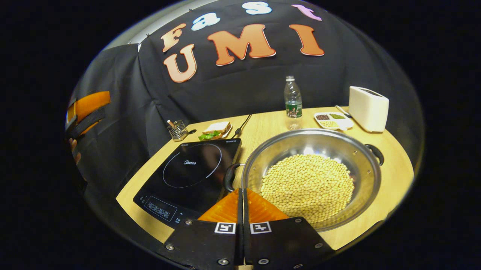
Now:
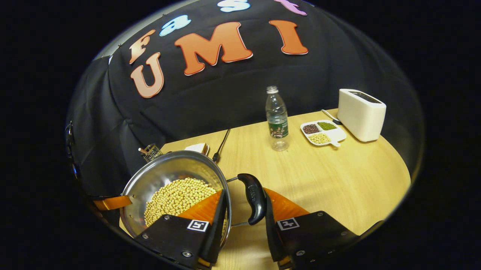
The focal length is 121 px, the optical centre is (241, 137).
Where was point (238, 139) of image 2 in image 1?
[258, 122]
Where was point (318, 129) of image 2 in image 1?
[329, 118]
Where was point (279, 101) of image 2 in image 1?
[295, 87]
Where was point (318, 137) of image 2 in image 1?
[328, 122]
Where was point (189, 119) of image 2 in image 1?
[215, 104]
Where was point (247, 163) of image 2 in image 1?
[265, 139]
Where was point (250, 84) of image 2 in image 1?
[272, 78]
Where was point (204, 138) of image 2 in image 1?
[227, 120]
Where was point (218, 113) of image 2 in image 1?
[242, 100]
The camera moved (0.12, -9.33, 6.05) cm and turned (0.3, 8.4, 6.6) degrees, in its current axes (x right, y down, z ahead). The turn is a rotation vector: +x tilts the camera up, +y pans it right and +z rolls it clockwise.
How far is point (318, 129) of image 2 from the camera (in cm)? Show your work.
Match in image 1: (329, 118)
Lens distortion: too large to triangulate
Depth ≈ 38.2 cm
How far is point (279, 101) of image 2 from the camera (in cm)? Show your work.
Match in image 1: (295, 87)
Lens distortion: too large to triangulate
Depth ≈ 30.0 cm
